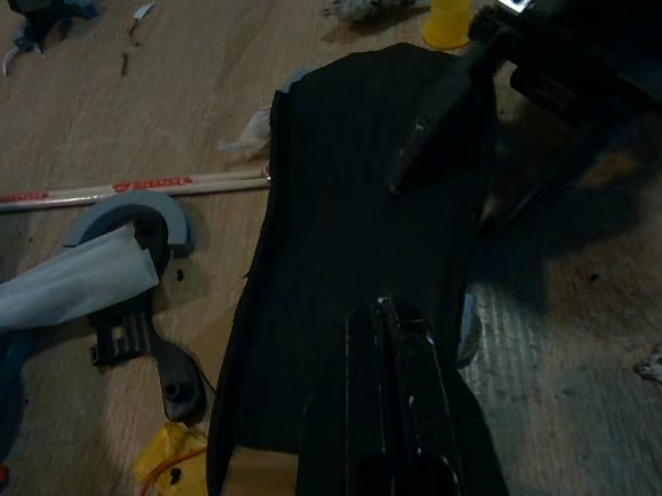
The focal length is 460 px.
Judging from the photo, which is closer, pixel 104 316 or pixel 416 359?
pixel 416 359

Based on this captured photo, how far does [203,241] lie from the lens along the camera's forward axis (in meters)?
0.223

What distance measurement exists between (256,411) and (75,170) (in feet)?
0.604

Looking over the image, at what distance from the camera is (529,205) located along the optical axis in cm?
18.0

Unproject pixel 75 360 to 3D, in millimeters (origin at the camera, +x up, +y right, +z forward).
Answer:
(-51, -116, 208)

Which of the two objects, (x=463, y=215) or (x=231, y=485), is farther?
(x=463, y=215)

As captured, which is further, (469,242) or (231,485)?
(469,242)

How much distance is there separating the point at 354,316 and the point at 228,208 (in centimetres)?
14.9

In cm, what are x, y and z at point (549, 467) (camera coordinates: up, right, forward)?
(-7.6, 7.5, 15.8)

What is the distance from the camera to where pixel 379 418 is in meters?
0.069

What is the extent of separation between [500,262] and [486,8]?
4.06 inches

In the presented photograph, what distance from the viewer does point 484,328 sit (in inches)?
7.15

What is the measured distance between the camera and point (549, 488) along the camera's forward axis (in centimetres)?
15.5

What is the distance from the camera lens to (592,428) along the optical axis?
0.160 m

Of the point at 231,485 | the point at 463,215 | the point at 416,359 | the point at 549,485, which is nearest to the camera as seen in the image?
the point at 416,359

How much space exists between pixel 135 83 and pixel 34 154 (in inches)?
2.96

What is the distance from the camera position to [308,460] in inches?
2.64

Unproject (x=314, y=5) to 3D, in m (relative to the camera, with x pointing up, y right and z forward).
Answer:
(0.159, -0.011, 0.294)

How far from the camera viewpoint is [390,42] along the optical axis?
0.871 feet

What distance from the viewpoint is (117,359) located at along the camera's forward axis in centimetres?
20.2

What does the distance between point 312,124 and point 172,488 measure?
16.9cm

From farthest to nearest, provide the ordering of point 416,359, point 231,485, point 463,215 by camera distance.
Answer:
point 463,215 → point 231,485 → point 416,359

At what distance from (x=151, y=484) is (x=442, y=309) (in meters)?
0.129
